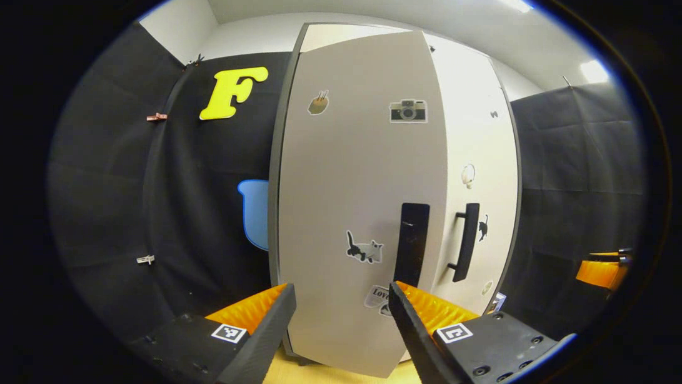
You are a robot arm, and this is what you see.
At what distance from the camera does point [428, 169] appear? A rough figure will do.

I'd say 20 centimetres.

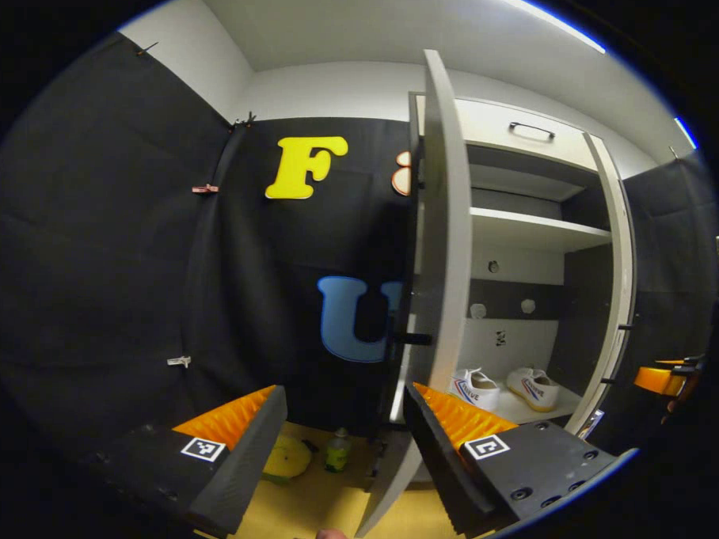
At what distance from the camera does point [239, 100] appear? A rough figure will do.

I'd say 99 centimetres.

